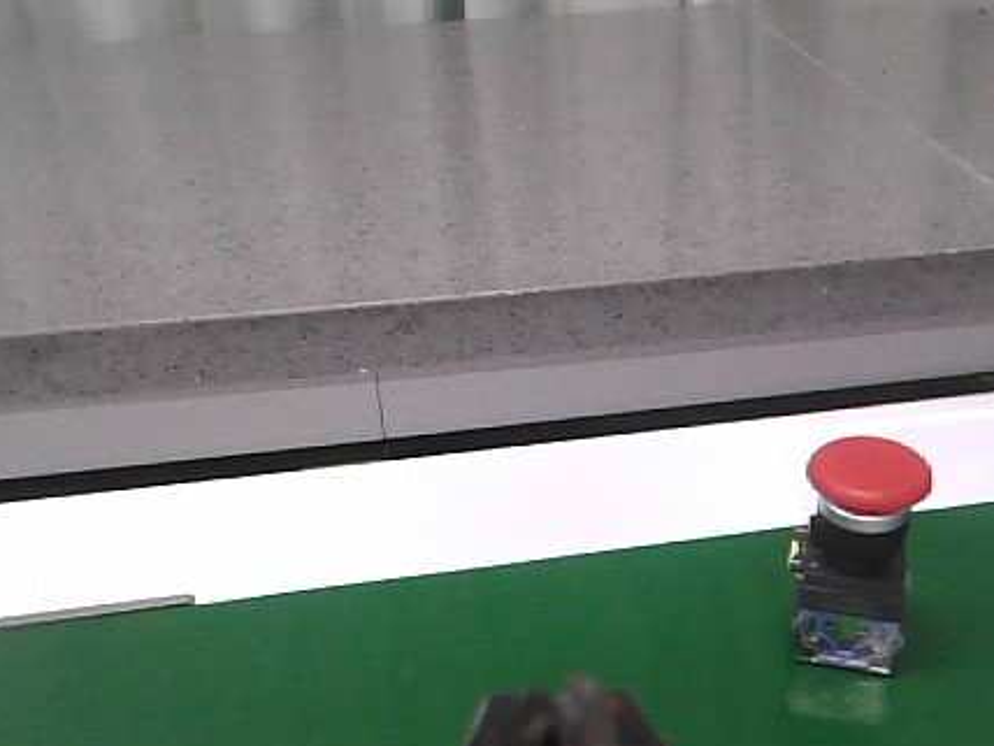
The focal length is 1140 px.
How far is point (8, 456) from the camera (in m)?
0.606
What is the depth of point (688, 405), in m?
0.654
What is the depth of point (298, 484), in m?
0.617
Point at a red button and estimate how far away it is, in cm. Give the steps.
Pixel: (865, 475)
Edges: (809, 476), (930, 476)
Span in the image = 930 − 809 = 121 px
Real span ≈ 3.8 cm
Distance = focal length × real span ÷ span in the image = 1140 × 3.8 ÷ 121 = 35.8 cm
